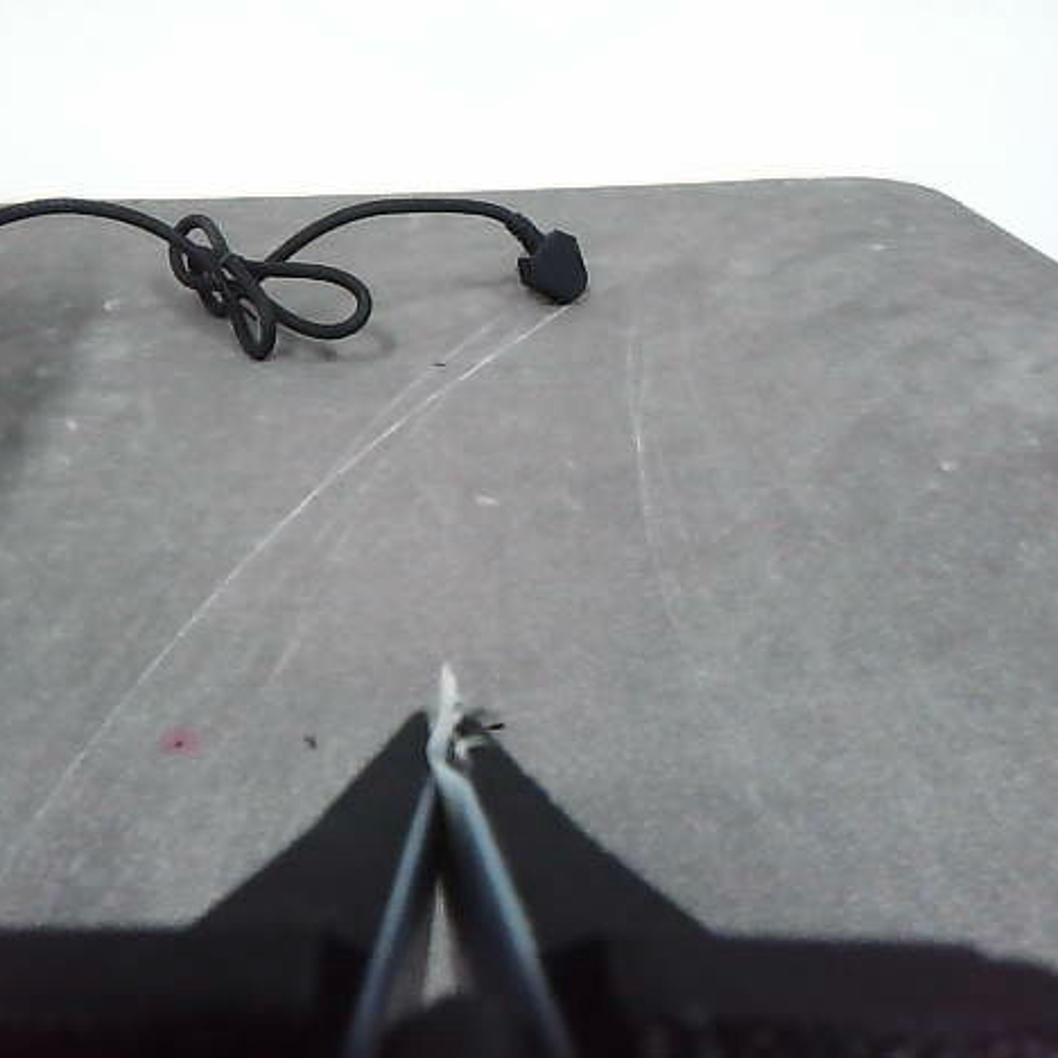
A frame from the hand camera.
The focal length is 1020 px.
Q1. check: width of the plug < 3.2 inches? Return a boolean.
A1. true

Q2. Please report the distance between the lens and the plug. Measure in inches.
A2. around 21.1 inches

